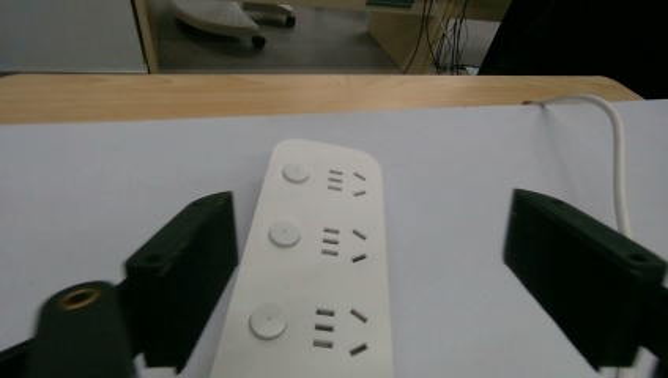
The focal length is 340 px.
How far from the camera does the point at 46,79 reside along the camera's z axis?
0.284 meters

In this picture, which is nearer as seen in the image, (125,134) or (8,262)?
(8,262)

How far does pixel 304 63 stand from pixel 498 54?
82.3 centimetres

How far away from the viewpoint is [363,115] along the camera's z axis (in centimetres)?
30.2

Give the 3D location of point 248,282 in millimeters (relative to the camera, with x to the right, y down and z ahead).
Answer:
(-37, 40, 145)

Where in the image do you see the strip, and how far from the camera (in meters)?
[315, 266], 0.156 meters

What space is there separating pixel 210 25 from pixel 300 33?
482 mm

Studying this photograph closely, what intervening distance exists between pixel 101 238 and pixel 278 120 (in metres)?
0.147

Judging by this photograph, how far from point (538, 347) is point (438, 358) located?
0.060 metres

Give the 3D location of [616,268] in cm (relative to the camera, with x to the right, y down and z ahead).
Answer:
(5.4, 1.5, 6.4)

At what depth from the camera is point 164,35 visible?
4.962ft

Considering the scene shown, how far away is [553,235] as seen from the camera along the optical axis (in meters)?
0.081

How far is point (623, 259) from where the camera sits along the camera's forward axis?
0.064 metres

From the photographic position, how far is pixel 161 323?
6.7 centimetres

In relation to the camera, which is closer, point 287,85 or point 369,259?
point 369,259

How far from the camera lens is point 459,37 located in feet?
5.131

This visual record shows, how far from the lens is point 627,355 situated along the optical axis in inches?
2.66

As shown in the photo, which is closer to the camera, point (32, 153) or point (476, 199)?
point (32, 153)
